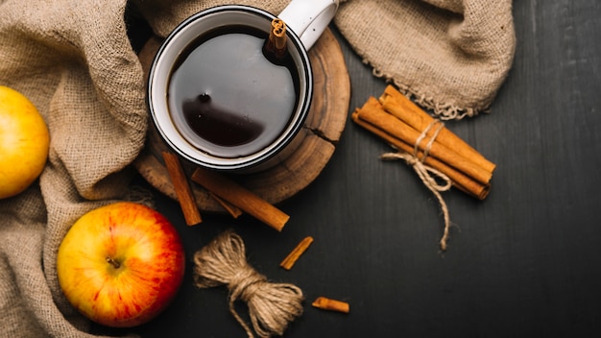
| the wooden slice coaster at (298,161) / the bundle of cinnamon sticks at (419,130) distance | 7.8 centimetres |
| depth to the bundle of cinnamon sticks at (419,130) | 56.3 centimetres |
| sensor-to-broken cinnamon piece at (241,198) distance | 54.5 centimetres |
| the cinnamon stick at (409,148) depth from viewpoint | 56.4 centimetres |
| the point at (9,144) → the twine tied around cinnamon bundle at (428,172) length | 25.2 centimetres |
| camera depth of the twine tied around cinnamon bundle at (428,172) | 57.3 centimetres |
